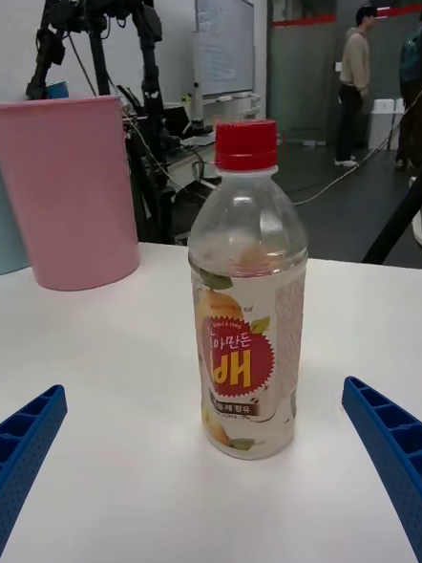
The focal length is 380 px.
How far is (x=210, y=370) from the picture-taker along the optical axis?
0.229 meters

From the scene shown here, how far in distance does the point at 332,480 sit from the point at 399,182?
441.6 centimetres

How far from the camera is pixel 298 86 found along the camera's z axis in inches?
247.89

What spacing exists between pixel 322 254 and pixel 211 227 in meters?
2.416

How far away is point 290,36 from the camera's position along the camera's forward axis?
604.4 centimetres

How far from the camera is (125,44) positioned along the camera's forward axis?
2.640 meters

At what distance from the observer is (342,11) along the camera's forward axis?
5.540m

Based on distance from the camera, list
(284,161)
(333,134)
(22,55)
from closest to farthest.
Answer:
(22,55) < (284,161) < (333,134)

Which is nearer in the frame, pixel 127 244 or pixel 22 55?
pixel 127 244

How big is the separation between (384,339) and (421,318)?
6.1 centimetres

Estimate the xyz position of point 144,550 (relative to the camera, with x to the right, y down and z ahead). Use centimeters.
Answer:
(-3.6, 14.8, 20.1)

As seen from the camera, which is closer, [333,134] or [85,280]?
[85,280]

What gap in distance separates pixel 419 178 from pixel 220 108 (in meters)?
3.607

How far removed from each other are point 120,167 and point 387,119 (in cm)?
597.3

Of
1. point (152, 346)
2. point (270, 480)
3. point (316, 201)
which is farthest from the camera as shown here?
point (316, 201)

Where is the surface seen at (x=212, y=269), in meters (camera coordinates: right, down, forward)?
(0.001, -0.006, 0.193)

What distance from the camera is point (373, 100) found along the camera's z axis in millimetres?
5548

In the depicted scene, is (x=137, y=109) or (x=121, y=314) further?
(x=137, y=109)

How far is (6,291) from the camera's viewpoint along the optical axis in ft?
1.612

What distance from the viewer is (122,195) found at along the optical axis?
0.475 metres

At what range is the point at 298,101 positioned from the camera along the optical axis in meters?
6.399

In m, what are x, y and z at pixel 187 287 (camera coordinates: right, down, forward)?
(-0.030, 0.007, 0.474)

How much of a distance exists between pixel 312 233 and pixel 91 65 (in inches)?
73.70
